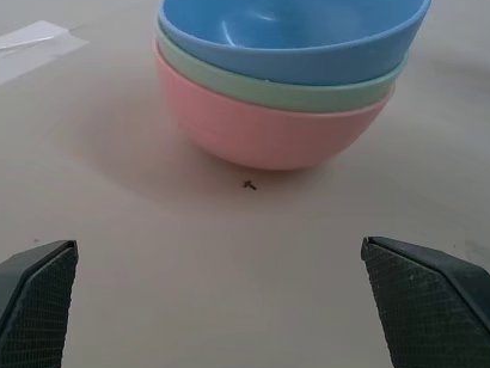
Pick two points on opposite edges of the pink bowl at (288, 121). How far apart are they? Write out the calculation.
Actual size ≈ 10.4 cm
Opposite edges: (166, 100), (360, 134)
Size in pixels = √((360 - 166)² + (134 - 100)²) = 197 px
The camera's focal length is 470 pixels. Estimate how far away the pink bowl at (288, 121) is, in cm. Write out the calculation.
Distance = focal length × actual size / size in pixels = 470 × 10.4 / 197 = 24.8 cm
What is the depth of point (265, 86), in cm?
21.0
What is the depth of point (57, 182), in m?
0.26
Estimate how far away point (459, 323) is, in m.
0.07
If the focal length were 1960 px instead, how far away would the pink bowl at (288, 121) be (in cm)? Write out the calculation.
Distance = focal length × actual size / size in pixels = 1960 × 10.4 / 197 = 103.5 cm
